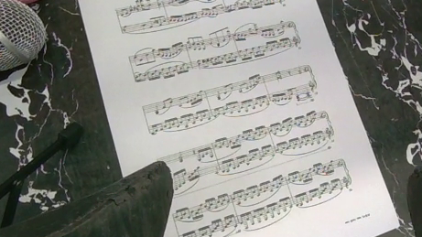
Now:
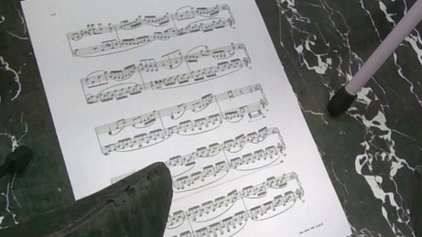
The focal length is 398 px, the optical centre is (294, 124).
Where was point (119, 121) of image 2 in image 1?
[166, 100]
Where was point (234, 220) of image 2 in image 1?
[279, 207]
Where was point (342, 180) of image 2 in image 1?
[392, 170]
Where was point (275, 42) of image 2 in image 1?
[326, 21]
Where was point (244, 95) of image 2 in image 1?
[293, 77]
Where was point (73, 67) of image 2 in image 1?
[122, 44]
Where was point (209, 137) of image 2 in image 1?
[255, 120]
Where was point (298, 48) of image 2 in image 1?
[351, 27]
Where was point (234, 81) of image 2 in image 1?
[283, 62]
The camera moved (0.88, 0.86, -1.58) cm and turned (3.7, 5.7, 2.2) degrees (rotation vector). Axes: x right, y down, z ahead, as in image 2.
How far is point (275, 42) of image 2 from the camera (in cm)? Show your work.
Match in image 1: (326, 21)
Lens distortion: small
Without the rotation = (326, 21) rotated by (-3.7, -5.7, -2.2) degrees = (283, 48)
Disparity in x = 283 - 275 = 8 px, too small to triangulate
Depth by eye ≈ 40.9 cm
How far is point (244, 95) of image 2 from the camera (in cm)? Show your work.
Match in image 1: (293, 77)
Lens distortion: small
Without the rotation = (293, 77) rotated by (-3.7, -5.7, -2.2) degrees = (252, 104)
Disparity in y = 104 - 95 = 9 px, too small to triangulate
Depth by eye ≈ 38.0 cm
